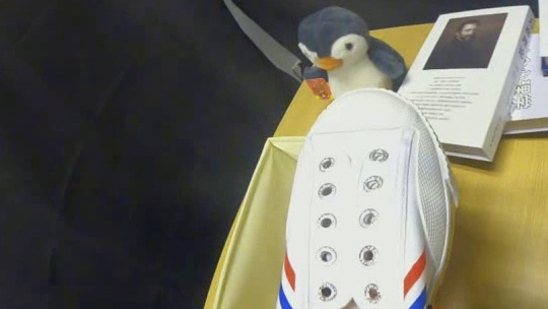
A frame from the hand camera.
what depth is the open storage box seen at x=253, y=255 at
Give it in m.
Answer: About 0.376 m from the camera.
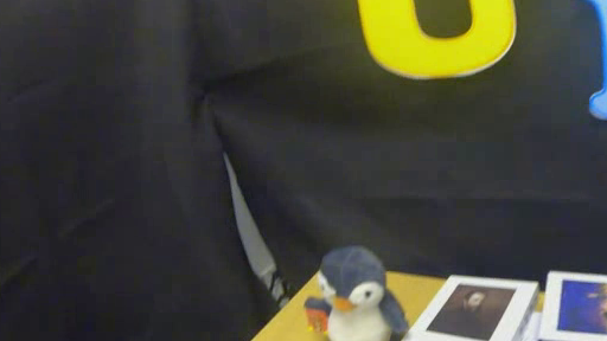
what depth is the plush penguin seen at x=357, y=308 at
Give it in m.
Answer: About 0.506 m from the camera.
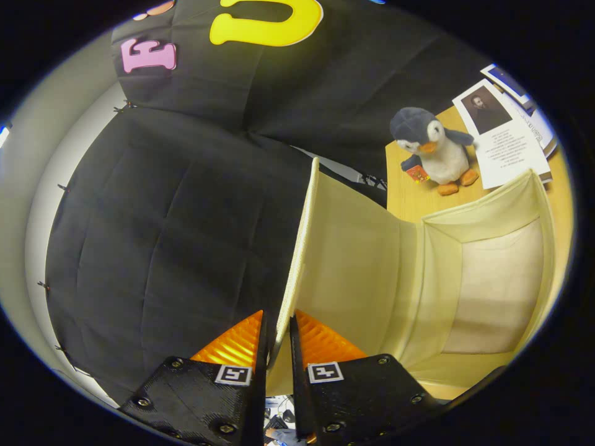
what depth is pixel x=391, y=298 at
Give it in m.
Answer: About 0.210 m from the camera.
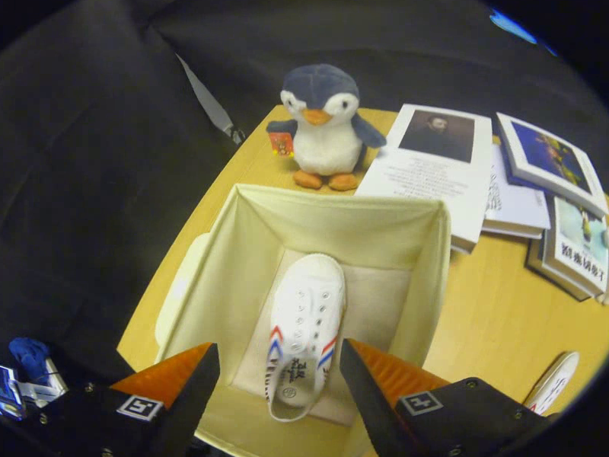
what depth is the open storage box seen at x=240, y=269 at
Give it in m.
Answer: About 0.255 m from the camera.
